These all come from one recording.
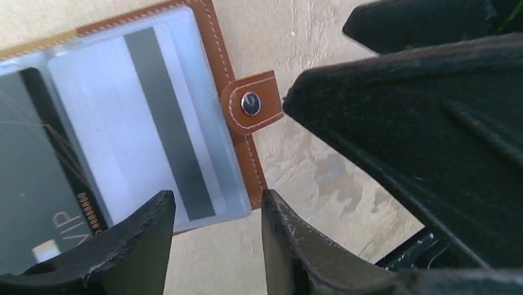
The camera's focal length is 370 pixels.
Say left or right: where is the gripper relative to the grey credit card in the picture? right
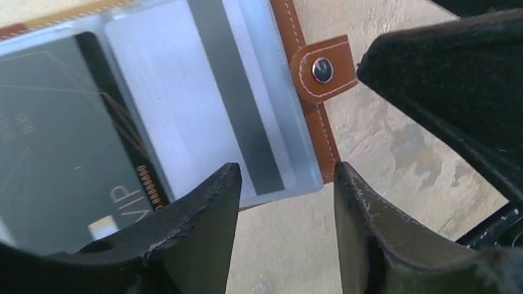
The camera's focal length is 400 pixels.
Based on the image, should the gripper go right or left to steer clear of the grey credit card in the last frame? right
